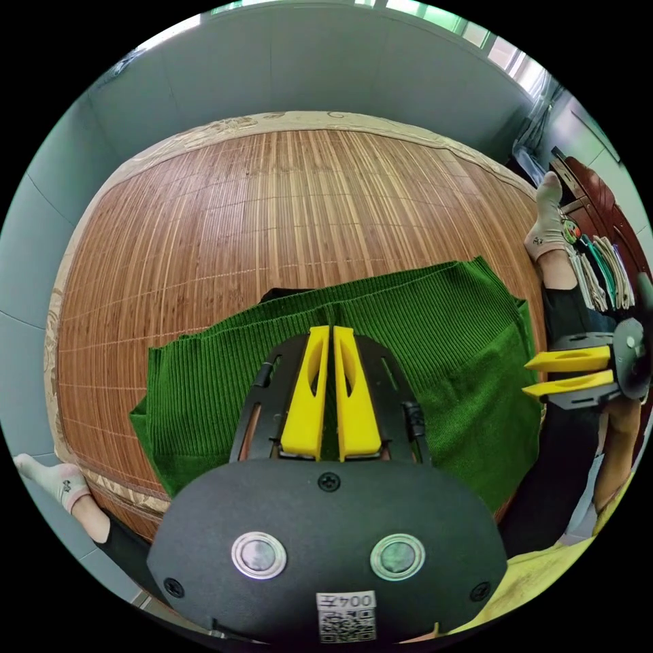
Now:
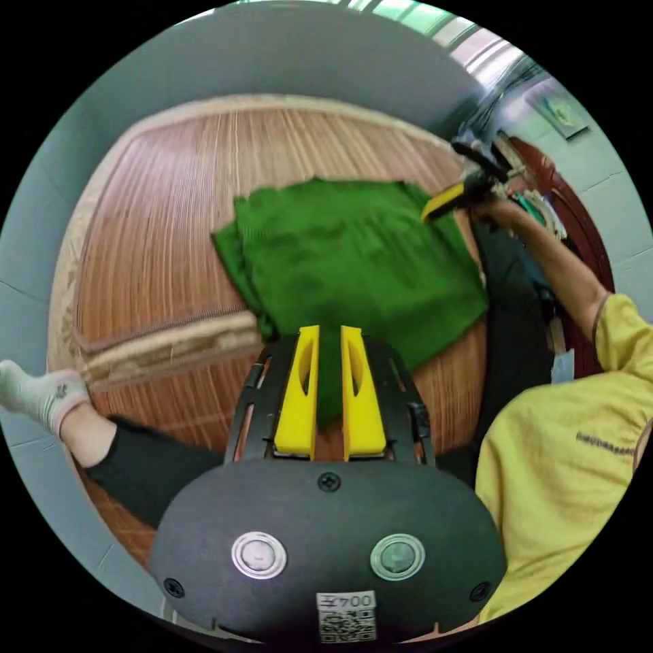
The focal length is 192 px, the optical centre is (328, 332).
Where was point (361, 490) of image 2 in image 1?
on the gripper
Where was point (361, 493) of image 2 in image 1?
on the gripper
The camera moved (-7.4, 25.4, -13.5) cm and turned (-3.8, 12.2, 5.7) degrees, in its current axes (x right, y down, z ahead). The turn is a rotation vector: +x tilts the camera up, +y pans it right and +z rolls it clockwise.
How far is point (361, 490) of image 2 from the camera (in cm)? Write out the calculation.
Same point in image 1: it moves with the camera, so can't triangulate
Depth by eye ≈ 4.3 cm
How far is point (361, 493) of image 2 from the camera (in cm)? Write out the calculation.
Same point in image 1: it moves with the camera, so can't triangulate
Depth by eye ≈ 4.3 cm
